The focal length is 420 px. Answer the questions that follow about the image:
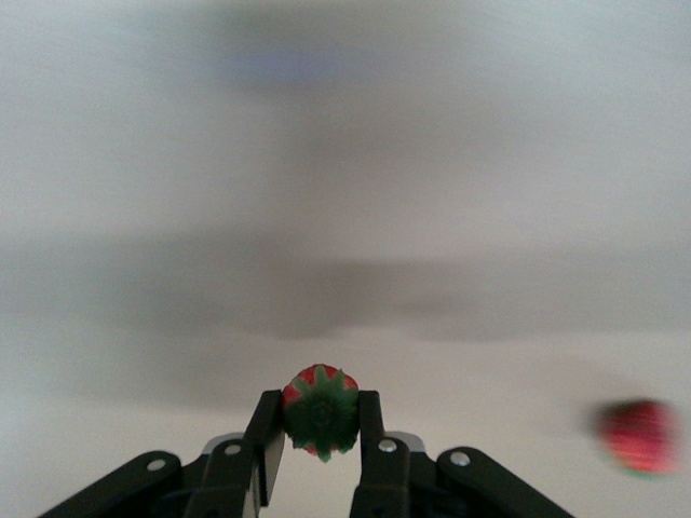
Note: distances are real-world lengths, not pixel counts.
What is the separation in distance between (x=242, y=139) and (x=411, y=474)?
143mm

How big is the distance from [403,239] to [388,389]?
0.100 m

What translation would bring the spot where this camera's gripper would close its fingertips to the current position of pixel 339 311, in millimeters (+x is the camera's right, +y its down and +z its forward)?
(6, -33, 56)

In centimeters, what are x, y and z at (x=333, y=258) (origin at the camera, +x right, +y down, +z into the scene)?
(-0.7, -0.1, 20.3)

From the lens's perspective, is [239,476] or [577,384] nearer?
[239,476]

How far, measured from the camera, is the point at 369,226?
0.191 metres

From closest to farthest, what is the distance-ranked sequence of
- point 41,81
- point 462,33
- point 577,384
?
point 462,33 < point 41,81 < point 577,384

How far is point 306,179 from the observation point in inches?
7.25

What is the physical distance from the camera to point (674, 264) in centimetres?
17.8

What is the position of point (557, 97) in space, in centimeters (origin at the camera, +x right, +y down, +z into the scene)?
(7.7, -6.0, 15.2)

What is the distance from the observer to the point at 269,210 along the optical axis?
0.195 m

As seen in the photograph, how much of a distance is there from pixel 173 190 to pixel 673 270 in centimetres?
22.8

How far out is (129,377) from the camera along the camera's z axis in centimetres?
27.4

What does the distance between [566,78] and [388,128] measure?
66mm

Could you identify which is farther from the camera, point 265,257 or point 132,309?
point 132,309

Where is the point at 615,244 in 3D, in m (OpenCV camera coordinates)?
(0.115, -0.007, 0.177)

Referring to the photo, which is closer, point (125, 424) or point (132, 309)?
point (132, 309)

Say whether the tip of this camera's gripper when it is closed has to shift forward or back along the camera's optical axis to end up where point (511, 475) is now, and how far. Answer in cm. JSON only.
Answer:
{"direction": "back", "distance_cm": 6.2}

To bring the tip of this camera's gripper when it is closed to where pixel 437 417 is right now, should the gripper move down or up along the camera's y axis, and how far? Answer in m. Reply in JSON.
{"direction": "down", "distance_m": 0.035}

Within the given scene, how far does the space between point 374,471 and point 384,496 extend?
0.016 meters

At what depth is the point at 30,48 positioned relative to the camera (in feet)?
0.563

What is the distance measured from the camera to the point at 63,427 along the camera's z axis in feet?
1.027

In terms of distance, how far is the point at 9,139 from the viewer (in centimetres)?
19.6

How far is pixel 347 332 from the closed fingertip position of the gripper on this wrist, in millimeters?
67

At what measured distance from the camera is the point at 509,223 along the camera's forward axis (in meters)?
0.180

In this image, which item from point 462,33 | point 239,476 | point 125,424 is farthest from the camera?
point 125,424

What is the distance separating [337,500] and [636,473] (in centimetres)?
20.0
